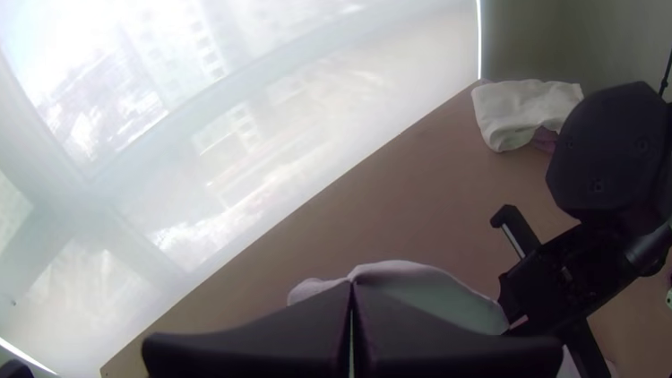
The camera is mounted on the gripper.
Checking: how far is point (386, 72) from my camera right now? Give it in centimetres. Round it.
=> 84 cm.
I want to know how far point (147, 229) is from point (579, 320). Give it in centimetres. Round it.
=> 81 cm.
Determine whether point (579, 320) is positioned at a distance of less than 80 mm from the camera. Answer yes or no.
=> No.
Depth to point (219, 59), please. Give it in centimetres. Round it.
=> 57 cm.
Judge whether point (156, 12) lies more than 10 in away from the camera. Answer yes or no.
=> Yes.
